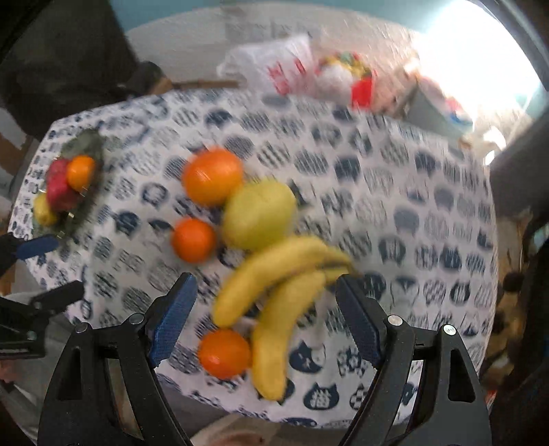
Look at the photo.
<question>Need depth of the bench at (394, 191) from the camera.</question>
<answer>Approx. 24.1 centimetres</answer>
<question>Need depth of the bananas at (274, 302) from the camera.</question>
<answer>Approx. 18.8 centimetres</answer>
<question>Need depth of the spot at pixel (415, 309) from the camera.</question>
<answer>Approx. 19.3 centimetres</answer>
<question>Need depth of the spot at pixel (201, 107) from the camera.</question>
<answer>Approx. 28.0 centimetres</answer>
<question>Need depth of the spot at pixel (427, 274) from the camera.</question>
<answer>Approx. 20.5 centimetres</answer>
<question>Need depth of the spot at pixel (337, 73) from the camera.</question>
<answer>Approx. 45.6 centimetres</answer>
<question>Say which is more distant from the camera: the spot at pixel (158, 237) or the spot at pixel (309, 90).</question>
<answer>The spot at pixel (309, 90)</answer>
